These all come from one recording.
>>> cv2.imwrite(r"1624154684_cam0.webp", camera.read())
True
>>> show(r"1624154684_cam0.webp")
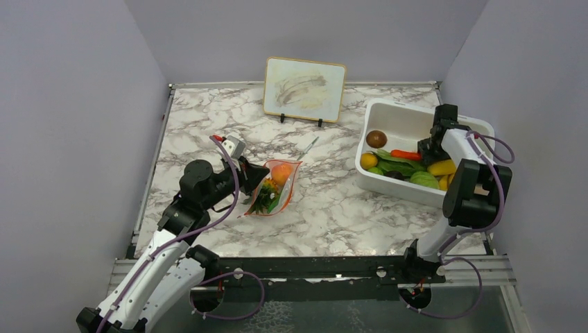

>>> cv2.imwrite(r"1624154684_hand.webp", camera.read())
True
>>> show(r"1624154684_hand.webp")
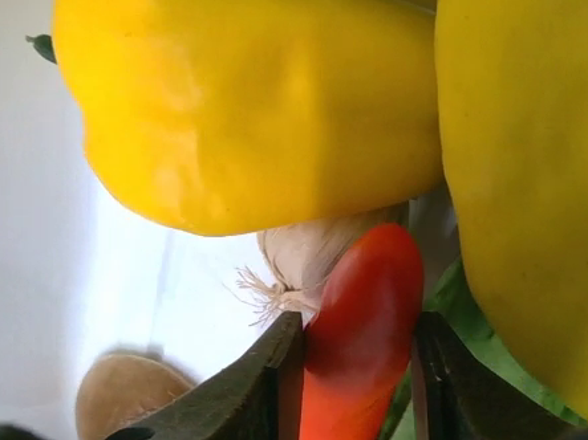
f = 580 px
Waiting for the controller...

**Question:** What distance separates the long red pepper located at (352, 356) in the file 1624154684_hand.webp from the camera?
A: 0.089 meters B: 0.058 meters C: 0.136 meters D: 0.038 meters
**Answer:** C

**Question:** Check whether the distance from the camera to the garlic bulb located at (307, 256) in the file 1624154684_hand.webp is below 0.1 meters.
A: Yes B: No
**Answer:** B

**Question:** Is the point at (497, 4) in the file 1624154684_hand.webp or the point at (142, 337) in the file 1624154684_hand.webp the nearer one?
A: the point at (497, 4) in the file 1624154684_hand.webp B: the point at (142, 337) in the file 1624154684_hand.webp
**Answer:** A

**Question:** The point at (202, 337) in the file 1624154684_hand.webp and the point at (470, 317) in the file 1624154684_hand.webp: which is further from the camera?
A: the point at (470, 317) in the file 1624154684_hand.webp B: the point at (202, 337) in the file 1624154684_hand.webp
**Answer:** B

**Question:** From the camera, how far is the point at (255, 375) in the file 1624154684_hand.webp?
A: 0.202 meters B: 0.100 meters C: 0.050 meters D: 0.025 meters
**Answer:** B

